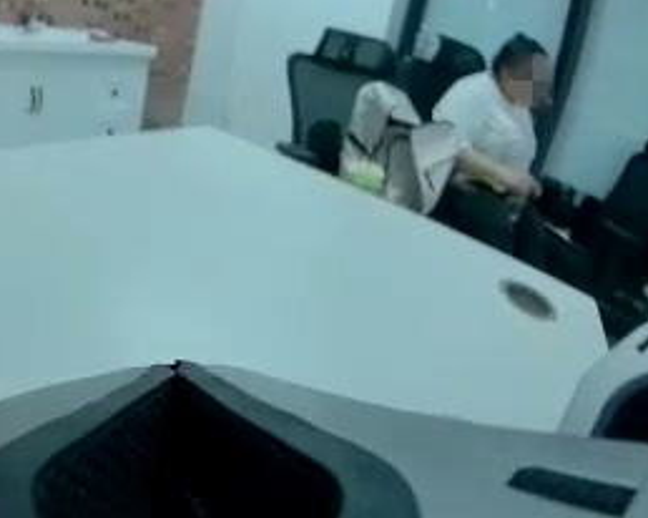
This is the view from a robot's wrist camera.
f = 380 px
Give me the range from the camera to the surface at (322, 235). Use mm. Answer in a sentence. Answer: The z-distance from the camera to the surface at (322, 235) is 387 millimetres.
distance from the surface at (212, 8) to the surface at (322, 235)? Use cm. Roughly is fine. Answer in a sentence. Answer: The actual distance between the surface at (212, 8) and the surface at (322, 235) is close to 257 centimetres.
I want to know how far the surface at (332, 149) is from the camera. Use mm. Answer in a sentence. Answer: Looking through the camera, the surface at (332, 149) is about 1451 millimetres away.
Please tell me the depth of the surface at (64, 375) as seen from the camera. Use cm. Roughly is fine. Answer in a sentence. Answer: From the viewpoint of this photo, the surface at (64, 375) is 16 centimetres away.
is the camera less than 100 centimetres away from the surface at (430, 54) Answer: no
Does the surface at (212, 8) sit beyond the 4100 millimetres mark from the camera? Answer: no
